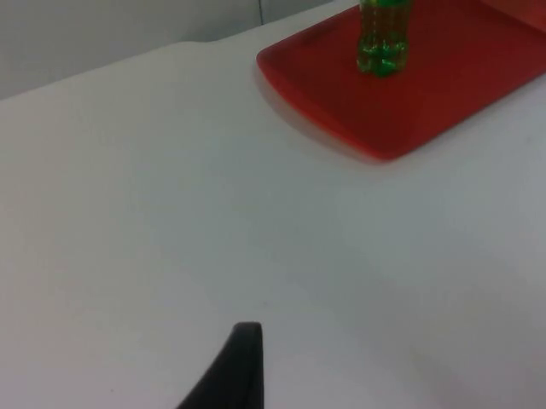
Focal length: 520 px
The image puts the tray at column 409, row 111 at a depth of 60.3 centimetres.
The surface at column 294, row 369 sits 41.6 centimetres from the camera.
Along the camera's viewing axis, the surface at column 365, row 385 is 40.3 centimetres out.
